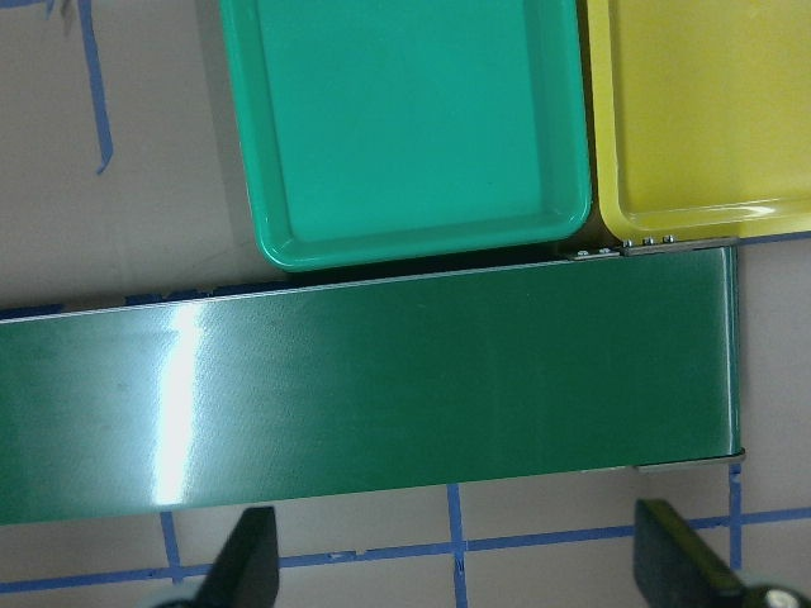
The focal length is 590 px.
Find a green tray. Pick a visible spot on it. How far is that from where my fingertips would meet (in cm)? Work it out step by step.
Where the fingertips would meet: at (451, 516), depth: about 16.0 cm
Green tray: at (412, 127), depth: about 45.3 cm
Forward = object depth - fingertip depth = 45.3 - 16.0 = 29.3 cm
Right of the fingertips: about -0.8 cm
Down from the fingertips: about -19.4 cm
Total distance = sqrt(forward^2 + right^2 + down^2) = sqrt(29.3^2 + (-0.8)^2 + (-19.4)^2) = 35.1 cm
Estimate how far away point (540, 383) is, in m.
0.412
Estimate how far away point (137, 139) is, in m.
0.459
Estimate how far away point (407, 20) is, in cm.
44.2
